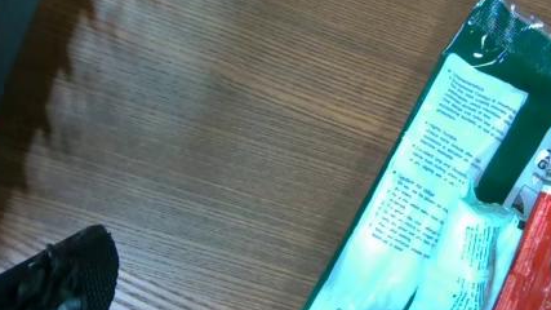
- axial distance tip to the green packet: 15.4 cm.
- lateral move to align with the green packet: 10.7 cm right.
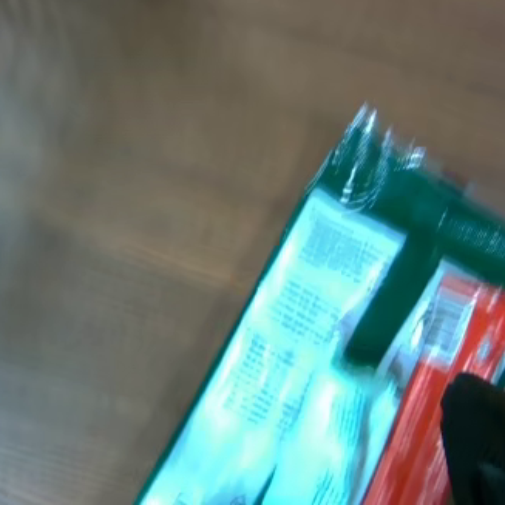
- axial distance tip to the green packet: 15.5 cm.
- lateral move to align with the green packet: 10.0 cm right.
